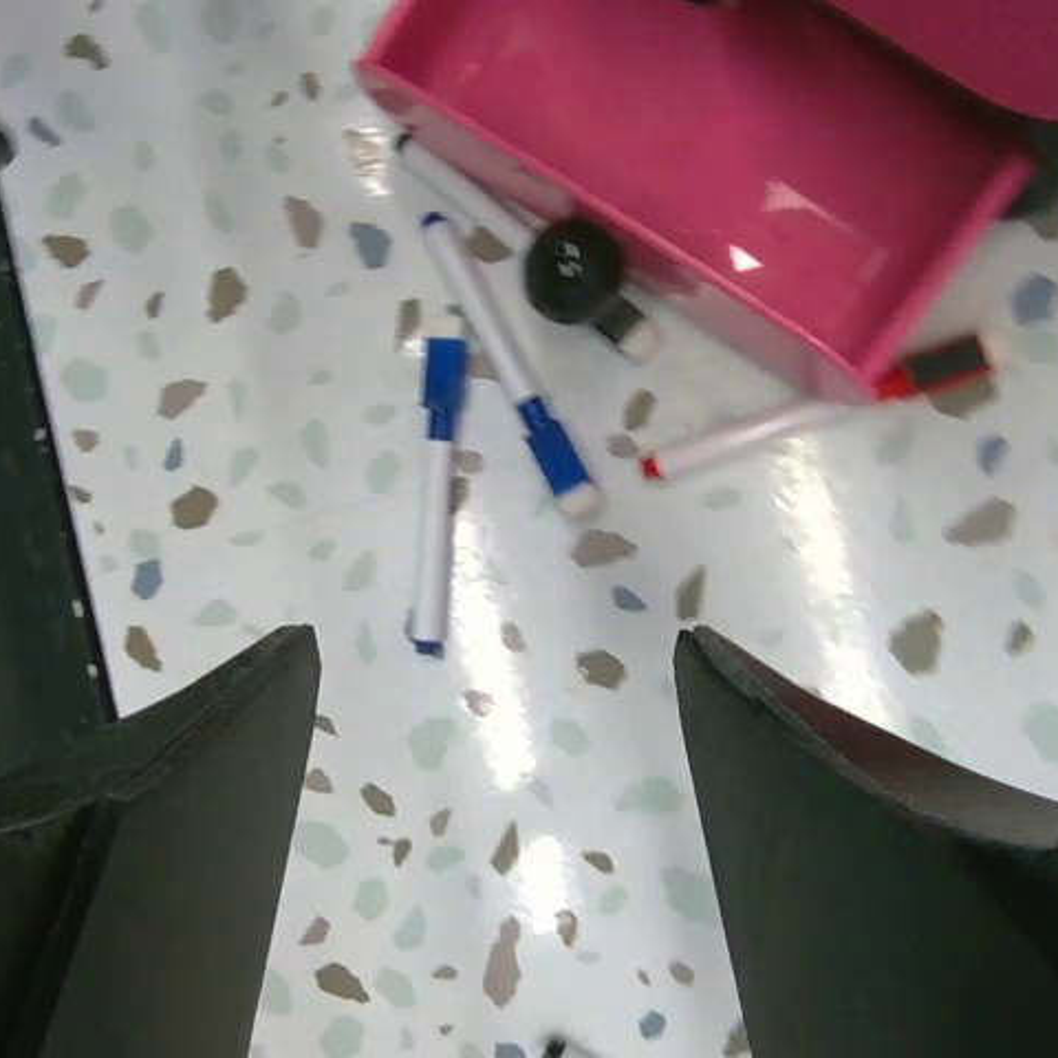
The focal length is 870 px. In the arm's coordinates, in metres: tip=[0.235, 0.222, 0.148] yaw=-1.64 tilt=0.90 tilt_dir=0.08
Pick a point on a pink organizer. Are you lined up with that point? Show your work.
Pink organizer: at (787, 177)
Where the gripper would land, going straight down: (577, 602)
Error right in the image ≈ 0.066 m
Error up in the image ≈ 0.128 m
Image right, in the arm's axes = (cos(yaw), sin(yaw)) = (cos(-1.64), sin(-1.64)) = (-0.069, -0.998)
Image up, in the arm's axes = (-sin(yaw), cos(yaw)) = (0.998, -0.069)
Move = error right · image right + error up · image up = 0.066 · (-0.069, -0.998) + 0.128 · (0.998, -0.069) = (0.123, -0.075) m
Target = tip + move = (0.235, 0.222) + (0.123, -0.075) = (0.358, 0.147) m
Distance to move = √(0.123² + (-0.075)²) = 0.144 m
Lined up (within 0.02 m)? 0.144 ≥ 0.02, so no
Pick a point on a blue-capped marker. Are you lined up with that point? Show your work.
Blue-capped marker: at (578, 497)
Where the gripper would land, going straight down: (577, 602)
Error right in the image ≈ 0.002 m
Error up in the image ≈ 0.033 m
Image right, in the arm's axes = (cos(yaw), sin(yaw)) = (cos(-1.64), sin(-1.64)) = (-0.069, -0.998)
Image up, in the arm's axes = (-sin(yaw), cos(yaw)) = (0.998, -0.069)
Move = error right · image right + error up · image up = 0.002 · (-0.069, -0.998) + 0.033 · (0.998, -0.069) = (0.033, -0.004) m
Target = tip + move = (0.235, 0.222) + (0.033, -0.004) = (0.268, 0.218) m
Distance to move = √(0.033² + (-0.004)²) = 0.033 m
Lined up (within 0.02 m)? 0.033 ≥ 0.02, so no
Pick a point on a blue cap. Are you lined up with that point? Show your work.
Blue cap: at (446, 353)
Where the gripper would land, going straight down: (577, 602)
Error right in the image ≈ -0.041 m
Error up in the image ≈ 0.080 m
Image right, in the arm's axes = (cos(yaw), sin(yaw)) = (cos(-1.64), sin(-1.64)) = (-0.069, -0.998)
Image up, in the arm's axes = (-sin(yaw), cos(yaw)) = (0.998, -0.069)
Move = error right · image right + error up · image up = -0.041 · (-0.069, -0.998) + 0.080 · (0.998, -0.069) = (0.083, 0.035) m
Target = tip + move = (0.235, 0.222) + (0.083, 0.035) = (0.318, 0.257) m
Distance to move = √(0.083² + 0.035²) = 0.090 m
Lined up (within 0.02 m)? 0.090 ≥ 0.02, so no
